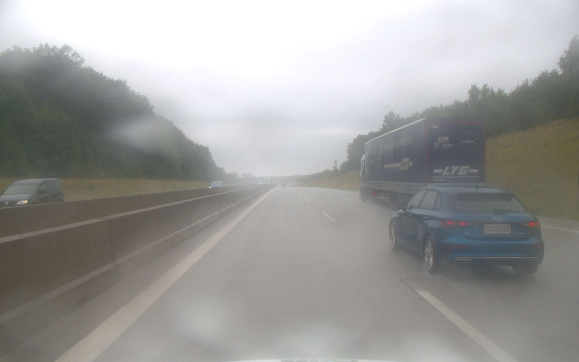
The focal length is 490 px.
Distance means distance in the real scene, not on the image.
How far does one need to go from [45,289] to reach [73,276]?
631 mm

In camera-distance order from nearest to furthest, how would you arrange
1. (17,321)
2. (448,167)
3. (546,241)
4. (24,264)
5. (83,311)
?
(17,321) → (24,264) → (83,311) → (546,241) → (448,167)

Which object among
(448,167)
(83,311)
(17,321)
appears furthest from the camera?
(448,167)

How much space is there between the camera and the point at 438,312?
578cm

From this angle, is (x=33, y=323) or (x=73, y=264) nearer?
(x=33, y=323)

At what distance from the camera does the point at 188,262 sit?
881 centimetres

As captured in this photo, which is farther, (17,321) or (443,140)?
(443,140)

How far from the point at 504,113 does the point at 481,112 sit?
0.88 meters

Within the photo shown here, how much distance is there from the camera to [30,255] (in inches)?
188

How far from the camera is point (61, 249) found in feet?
18.0

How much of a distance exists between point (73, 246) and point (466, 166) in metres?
16.8

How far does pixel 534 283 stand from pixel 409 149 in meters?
14.0

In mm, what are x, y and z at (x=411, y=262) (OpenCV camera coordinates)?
(2162, 1477, 8951)

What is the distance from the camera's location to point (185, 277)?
774 centimetres

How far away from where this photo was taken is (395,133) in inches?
769

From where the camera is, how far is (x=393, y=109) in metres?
19.6

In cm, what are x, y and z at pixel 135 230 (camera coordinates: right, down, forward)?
(-268, 85, 822)

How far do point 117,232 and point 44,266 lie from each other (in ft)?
7.58

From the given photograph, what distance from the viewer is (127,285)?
699 cm

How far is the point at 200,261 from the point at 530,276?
5701mm

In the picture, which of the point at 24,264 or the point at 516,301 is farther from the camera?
the point at 516,301

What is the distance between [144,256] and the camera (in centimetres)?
835

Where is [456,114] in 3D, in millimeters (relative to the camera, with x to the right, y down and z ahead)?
(6444, -2408, 19363)
